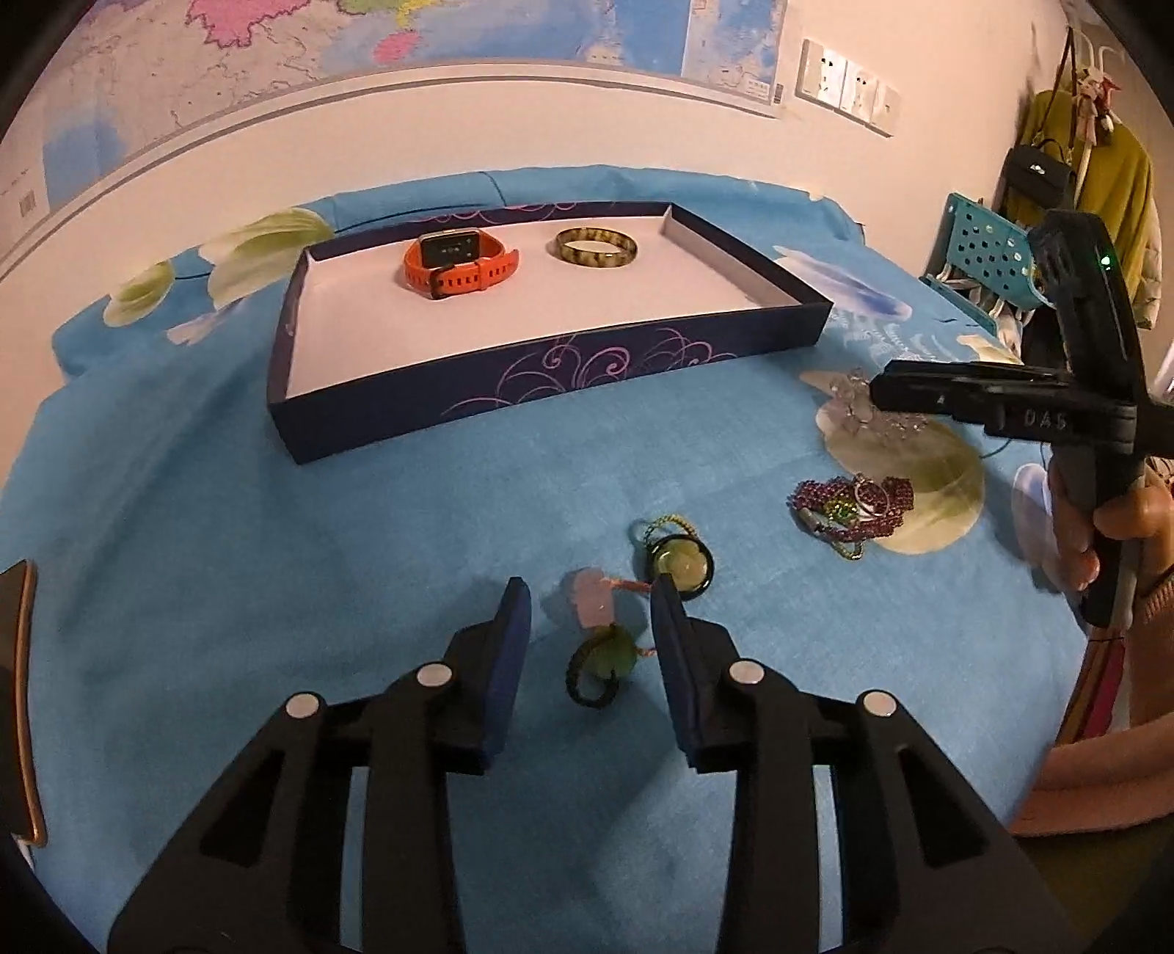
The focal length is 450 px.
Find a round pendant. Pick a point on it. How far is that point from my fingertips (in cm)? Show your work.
Where the fingertips would meet: pixel (589, 591), depth ≈ 13.1 cm
Round pendant: pixel (679, 555), depth ≈ 13.8 cm
Forward = object depth − fingertip depth = 13.8 − 13.1 = 0.7 cm
Right of the fingertips ≈ 2.8 cm
Down from the fingertips ≈ -1.0 cm
Total distance = √(forward² + right² + down²) = √(0.7² + 2.8² + (-1.0)²) = 3.1 cm
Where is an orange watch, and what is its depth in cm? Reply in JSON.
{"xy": [462, 273], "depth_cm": 23.4}
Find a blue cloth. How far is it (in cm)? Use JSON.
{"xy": [213, 577], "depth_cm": 11.6}
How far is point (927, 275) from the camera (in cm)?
74.9
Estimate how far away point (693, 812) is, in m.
0.092
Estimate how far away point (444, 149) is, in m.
0.300
